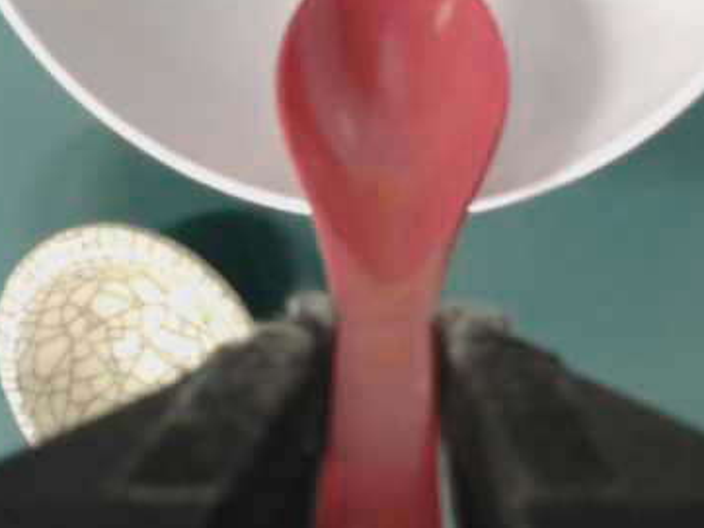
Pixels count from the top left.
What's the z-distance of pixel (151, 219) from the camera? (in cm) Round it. 30 cm or so.
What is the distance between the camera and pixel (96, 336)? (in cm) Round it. The depth is 29 cm.
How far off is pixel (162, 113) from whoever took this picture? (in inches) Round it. Estimated at 9 in.
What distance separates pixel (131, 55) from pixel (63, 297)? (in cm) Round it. Roughly 7 cm in a straight line.
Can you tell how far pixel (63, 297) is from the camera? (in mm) The camera is 284 mm from pixel (63, 297).
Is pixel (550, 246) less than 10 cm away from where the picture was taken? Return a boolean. False
